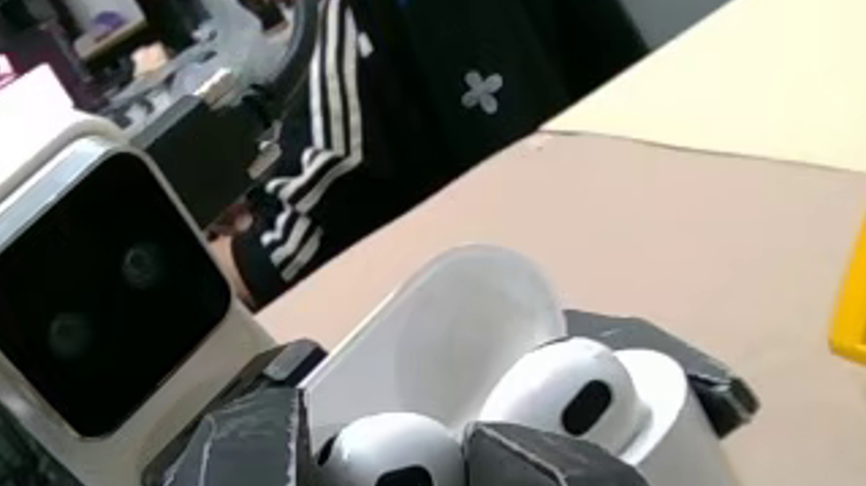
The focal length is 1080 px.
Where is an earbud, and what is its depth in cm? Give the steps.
Pixel: (574, 389)
Edge pixels: (505, 372), (643, 405)
Size in the image = √((643 − 505)² + (405 − 372)²) = 142 px
True size ≈ 1.9 cm
Depth = focal length × true size ÷ size in the image = 1080 × 1.9 ÷ 142 = 14.5 cm
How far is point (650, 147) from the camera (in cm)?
64.9
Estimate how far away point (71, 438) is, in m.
0.196
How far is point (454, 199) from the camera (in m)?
0.747
